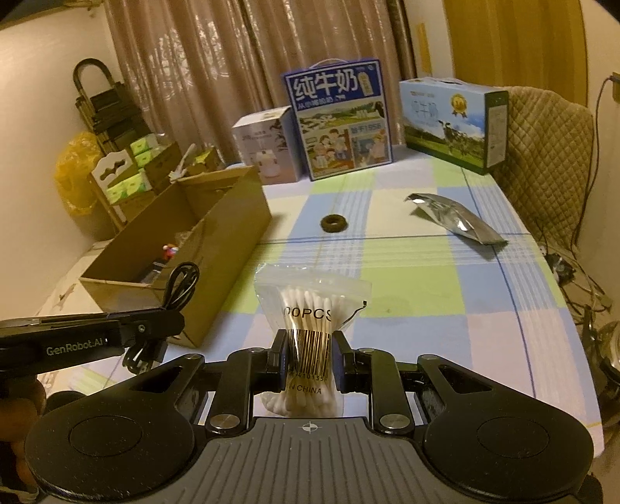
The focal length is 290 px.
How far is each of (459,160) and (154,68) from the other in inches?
77.86

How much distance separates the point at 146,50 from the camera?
132.3 centimetres

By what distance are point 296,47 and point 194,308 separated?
156.4cm

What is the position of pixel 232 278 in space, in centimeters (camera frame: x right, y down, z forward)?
(-13.0, 1.8, 47.8)

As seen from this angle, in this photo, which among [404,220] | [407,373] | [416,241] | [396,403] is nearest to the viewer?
[396,403]

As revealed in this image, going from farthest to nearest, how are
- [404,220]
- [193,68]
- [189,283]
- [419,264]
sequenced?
[193,68]
[404,220]
[419,264]
[189,283]

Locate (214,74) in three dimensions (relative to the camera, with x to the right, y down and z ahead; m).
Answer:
(-0.592, -1.199, 1.432)

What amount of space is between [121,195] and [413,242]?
52.98 inches

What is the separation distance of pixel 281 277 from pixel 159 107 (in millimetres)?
2162

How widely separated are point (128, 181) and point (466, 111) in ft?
4.504

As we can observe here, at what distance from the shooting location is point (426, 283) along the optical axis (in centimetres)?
39.4

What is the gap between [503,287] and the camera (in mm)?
347

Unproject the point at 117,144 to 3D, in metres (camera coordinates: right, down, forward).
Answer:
(-1.311, -0.841, 1.529)

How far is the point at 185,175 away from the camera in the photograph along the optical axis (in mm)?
1297

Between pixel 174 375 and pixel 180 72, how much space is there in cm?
202.8

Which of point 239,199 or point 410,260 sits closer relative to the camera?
point 410,260

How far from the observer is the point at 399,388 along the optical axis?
0.070 meters

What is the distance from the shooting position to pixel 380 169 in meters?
0.691

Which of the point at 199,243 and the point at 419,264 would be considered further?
the point at 419,264

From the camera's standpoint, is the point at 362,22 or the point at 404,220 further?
the point at 362,22

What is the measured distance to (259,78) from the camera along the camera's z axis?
1388 mm

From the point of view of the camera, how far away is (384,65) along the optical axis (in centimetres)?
123.6

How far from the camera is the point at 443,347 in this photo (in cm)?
31.0
